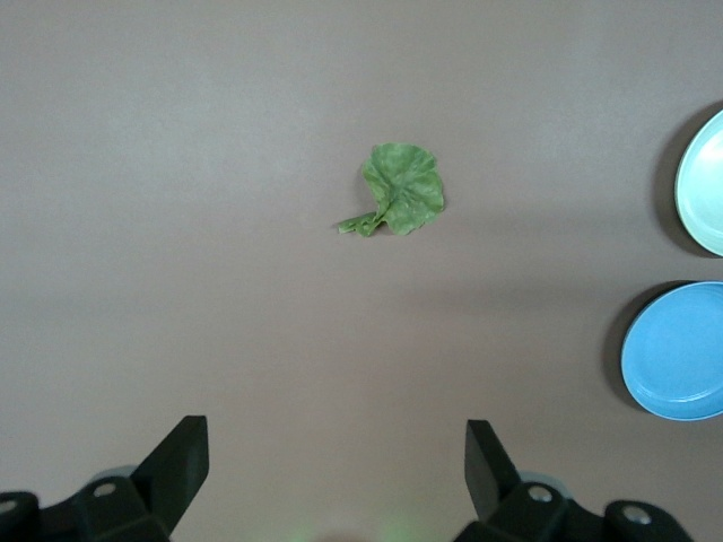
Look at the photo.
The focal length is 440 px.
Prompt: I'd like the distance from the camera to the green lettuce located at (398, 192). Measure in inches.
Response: 21.5 in

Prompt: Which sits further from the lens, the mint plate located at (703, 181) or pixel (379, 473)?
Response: pixel (379, 473)

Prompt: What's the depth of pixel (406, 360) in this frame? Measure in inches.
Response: 23.7 in

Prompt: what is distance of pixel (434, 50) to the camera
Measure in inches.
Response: 20.4 in

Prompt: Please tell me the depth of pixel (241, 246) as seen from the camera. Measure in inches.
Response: 22.5 in

